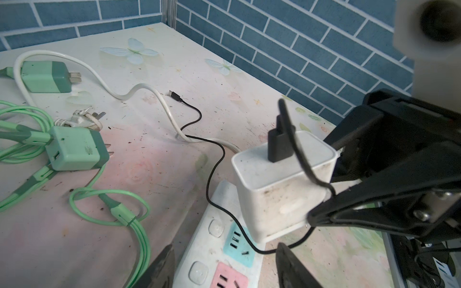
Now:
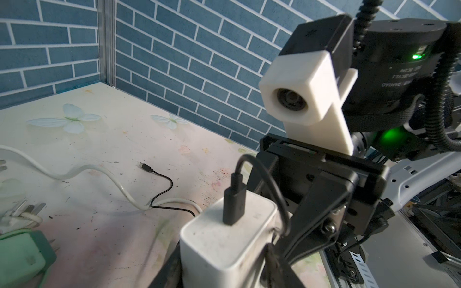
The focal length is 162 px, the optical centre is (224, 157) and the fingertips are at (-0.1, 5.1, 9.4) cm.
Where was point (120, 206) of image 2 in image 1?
[166, 134]
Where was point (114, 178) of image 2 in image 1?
[165, 105]
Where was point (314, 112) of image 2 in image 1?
out of view
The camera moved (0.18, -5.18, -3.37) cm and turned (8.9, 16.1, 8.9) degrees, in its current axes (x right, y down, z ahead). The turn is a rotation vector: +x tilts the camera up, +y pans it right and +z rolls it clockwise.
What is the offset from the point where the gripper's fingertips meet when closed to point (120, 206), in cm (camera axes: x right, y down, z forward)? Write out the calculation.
In image 1: (166, 134)
Lens distortion: small, but non-square pixels can throw off triangulation
Depth ≈ 27.0 cm
Right of the camera ≈ -17.2 cm
Down from the camera ≈ 7.6 cm
Offset = (right, down, depth) - fingertips = (-17.2, 7.6, 27.0) - (-0.1, 5.1, 9.4) = (-17.1, 2.5, 17.6) cm
Would closing now pinch that exact spot? no
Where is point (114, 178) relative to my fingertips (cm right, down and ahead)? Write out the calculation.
In image 1: (165, 105)
Lens distortion: small, but non-square pixels can throw off triangulation
Depth ≈ 27.4 cm
Right of the camera ≈ -18.6 cm
Down from the camera ≈ 3.3 cm
Offset = (right, down, depth) - fingertips = (-18.6, 3.3, 27.4) - (-0.1, 5.1, 9.4) = (-18.5, -1.8, 18.0) cm
Would closing now pinch that exact spot? no
